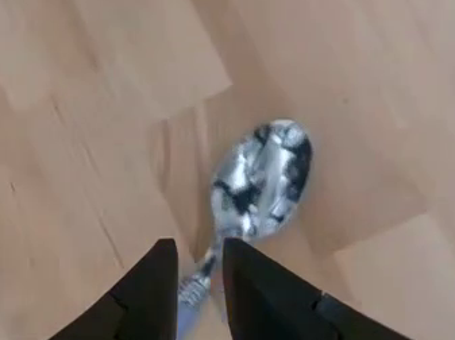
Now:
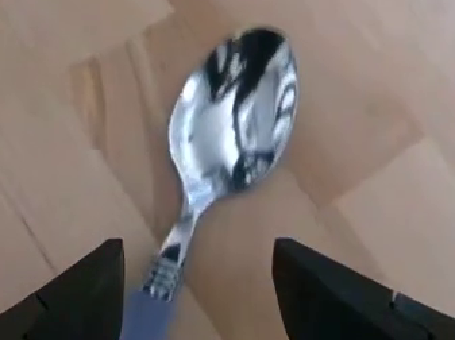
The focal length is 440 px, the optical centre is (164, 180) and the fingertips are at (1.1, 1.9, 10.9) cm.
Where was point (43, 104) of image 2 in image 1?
[127, 152]
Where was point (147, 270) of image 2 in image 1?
[186, 279]
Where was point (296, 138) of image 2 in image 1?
[313, 200]
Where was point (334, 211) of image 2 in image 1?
[332, 261]
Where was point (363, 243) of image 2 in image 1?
[350, 289]
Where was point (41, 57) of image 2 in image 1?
[128, 116]
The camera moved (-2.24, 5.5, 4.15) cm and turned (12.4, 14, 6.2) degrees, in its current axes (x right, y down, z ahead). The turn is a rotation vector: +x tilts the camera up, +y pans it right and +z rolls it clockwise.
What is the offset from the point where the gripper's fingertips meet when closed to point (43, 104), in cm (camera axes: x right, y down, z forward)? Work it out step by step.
In image 1: (127, 152)
Lens distortion: small
Without the rotation = (127, 152) rotated by (-12.4, -14, -6.2) degrees = (15, 260)
Parallax in y = 260 - 104 = 156 px
Pixels from centre = 260 - 180 = 80 px
Depth = (focal length * move down - pixels from centre * move ahead) / parallax = (440 * 5.5 - 80 * 4.15) / 156 = (2420 - 332) / 156 = 2088 / 156 = 13.4 cm
Right of the camera = (x - centre x) * depth / focal length = (43 - 164) * 13.4 / 440 = -3.7 cm
Down from the camera = (y - centre y) * depth / focal length = (104 - 180) * 13.4 / 440 = -2.3 cm
Offset = (right, down, depth) - fingertips = (-3.7, -2.3, 13.4) - (1.1, 1.9, 10.9) = (-4.8, -4.2, 2.5) cm
Between the fingers? no
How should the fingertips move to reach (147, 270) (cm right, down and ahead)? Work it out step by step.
In image 1: (186, 279)
Lens distortion: small
Without the rotation = (186, 279) rotated by (-12.4, -14, -6.2) degrees = (92, 391)
Parallax in y = 391 - 270 = 121 px
Pixels from centre = 391 - 180 = 211 px
Depth = (focal length * move down - pixels from centre * move ahead) / parallax = (440 * 5.5 - 211 * 4.15) / 121 = (2420 - 875.65) / 121 = 1544.35 / 121 = 12.8 cm
Right of the camera = (x - centre x) * depth / focal length = (147 - 164) * 12.8 / 440 = -0.5 cm
Down from the camera = (y - centre y) * depth / focal length = (270 - 180) * 12.8 / 440 = 2.6 cm
Offset = (right, down, depth) - fingertips = (-0.5, 2.6, 12.8) - (1.1, 1.9, 10.9) = (-1.6, 0.7, 1.9) cm
Between the fingers? maybe
